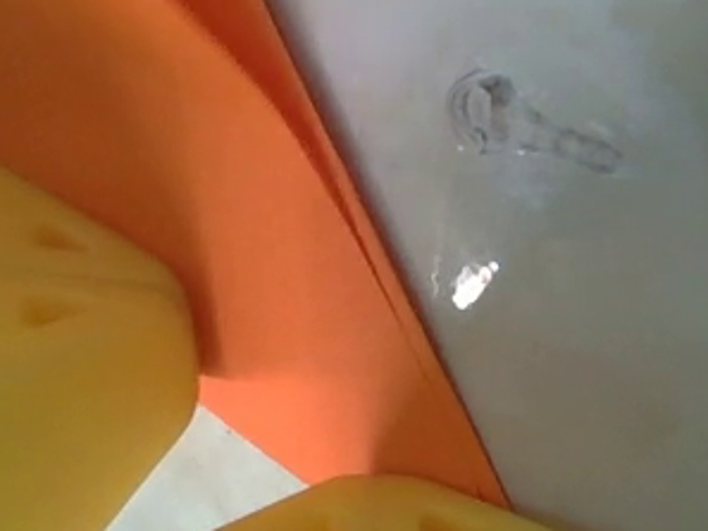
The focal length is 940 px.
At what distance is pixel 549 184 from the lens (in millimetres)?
70

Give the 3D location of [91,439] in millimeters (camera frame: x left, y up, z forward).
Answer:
(24, -16, 89)

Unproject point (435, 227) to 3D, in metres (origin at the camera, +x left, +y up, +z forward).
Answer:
(-0.007, 0.003, 0.079)

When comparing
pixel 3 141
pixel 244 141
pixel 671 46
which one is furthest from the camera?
pixel 3 141

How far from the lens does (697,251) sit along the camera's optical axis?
0.214 ft

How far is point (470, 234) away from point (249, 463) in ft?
0.15

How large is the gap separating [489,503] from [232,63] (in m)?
0.04

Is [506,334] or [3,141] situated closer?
[506,334]

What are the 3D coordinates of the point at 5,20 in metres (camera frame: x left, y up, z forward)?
(0.037, 0.026, 0.099)

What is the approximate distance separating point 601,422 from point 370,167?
0.03 metres

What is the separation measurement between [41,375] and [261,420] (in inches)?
1.00

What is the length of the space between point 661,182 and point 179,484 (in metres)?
0.08

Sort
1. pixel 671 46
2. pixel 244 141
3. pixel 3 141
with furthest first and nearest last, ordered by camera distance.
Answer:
pixel 3 141, pixel 244 141, pixel 671 46

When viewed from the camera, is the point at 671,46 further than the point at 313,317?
No

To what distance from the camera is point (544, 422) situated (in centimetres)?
8.0

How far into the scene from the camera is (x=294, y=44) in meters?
0.08

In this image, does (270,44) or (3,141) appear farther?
(3,141)

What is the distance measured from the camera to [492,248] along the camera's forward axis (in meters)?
0.08

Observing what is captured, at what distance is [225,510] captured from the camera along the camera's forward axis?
4.57 inches

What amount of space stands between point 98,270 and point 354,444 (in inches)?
1.20

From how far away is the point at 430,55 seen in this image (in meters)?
0.07

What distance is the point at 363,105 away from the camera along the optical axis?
7.8 centimetres

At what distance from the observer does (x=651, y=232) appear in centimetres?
6.7
